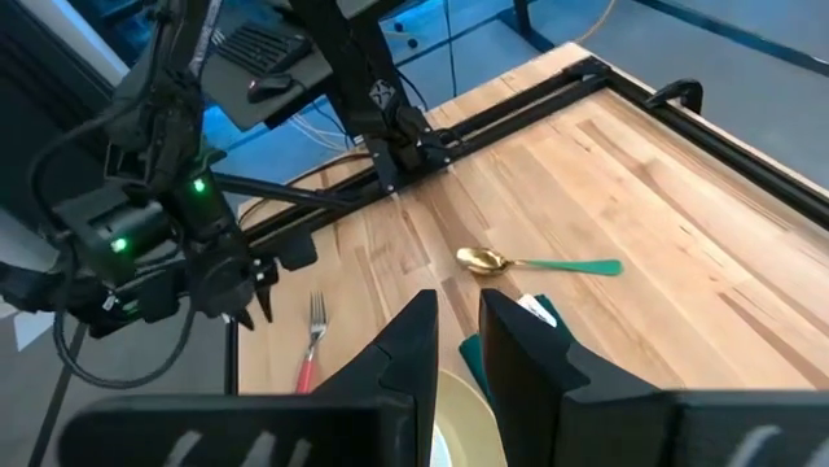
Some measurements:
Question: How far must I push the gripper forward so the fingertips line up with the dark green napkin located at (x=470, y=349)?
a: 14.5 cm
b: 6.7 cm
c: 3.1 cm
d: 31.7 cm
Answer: d

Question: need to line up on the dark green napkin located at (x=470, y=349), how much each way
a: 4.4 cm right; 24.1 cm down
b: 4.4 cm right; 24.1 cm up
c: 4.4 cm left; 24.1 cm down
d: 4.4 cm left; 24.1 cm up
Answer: a

